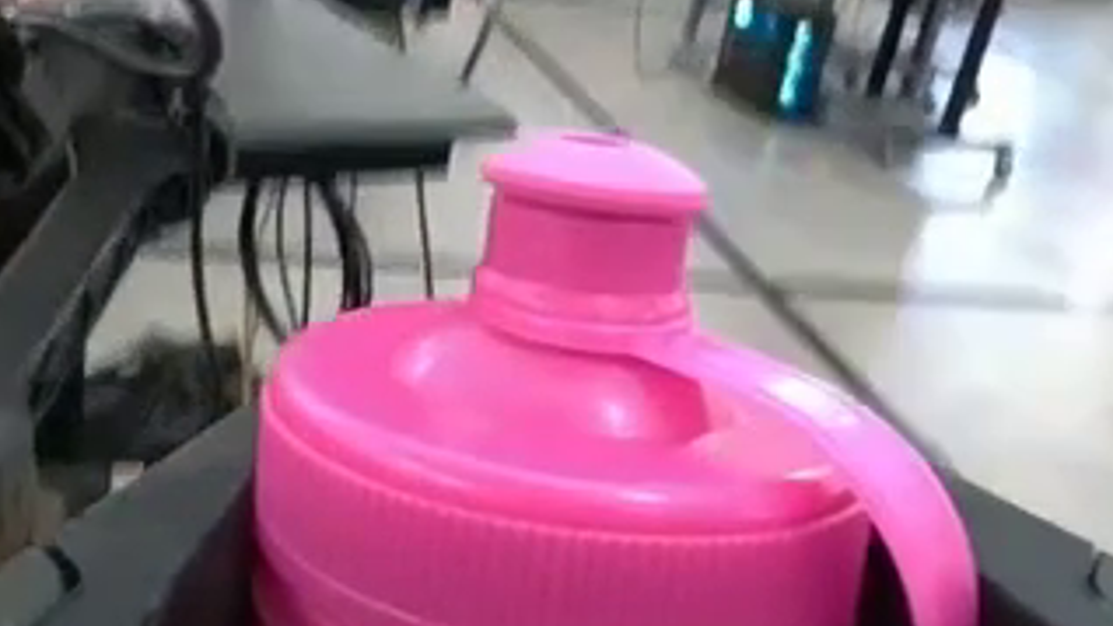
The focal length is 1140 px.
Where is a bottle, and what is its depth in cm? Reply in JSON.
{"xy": [579, 498], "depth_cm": 7.1}
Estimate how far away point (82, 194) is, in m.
0.562
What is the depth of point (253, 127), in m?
0.863
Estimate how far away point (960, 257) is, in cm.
366.0
